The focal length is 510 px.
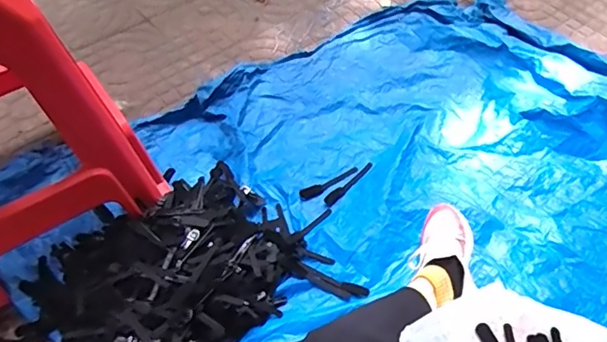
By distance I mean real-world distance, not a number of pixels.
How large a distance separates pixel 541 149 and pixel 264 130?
24.87 inches

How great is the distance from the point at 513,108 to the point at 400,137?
0.905ft

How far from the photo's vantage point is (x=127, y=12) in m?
1.541

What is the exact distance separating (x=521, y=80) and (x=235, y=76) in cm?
68.9

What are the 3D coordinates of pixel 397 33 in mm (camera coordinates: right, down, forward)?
(265, -380, 1404)

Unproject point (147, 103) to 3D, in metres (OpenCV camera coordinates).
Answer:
(-0.380, -0.167, 1.313)

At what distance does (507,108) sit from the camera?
116.5 cm

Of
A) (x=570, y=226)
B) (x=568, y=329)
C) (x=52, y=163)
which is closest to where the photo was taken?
(x=568, y=329)

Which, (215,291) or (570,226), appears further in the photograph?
(570,226)

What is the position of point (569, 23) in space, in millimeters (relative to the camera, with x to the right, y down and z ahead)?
(776, -429, 1430)

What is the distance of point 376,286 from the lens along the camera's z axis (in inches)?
36.53

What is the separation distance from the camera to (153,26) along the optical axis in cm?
152.0

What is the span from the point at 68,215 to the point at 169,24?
2.589 feet

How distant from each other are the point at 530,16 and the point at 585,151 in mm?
551

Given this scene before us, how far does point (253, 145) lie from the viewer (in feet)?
3.782

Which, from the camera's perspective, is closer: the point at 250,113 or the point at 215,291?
the point at 215,291

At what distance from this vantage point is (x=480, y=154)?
111.1 centimetres

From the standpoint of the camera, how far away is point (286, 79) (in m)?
1.287

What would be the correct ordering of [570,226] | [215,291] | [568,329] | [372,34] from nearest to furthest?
[568,329] < [215,291] < [570,226] < [372,34]

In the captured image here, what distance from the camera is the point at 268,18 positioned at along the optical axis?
1471 mm

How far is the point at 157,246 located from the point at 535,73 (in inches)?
36.61

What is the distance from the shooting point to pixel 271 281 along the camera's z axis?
0.917 meters
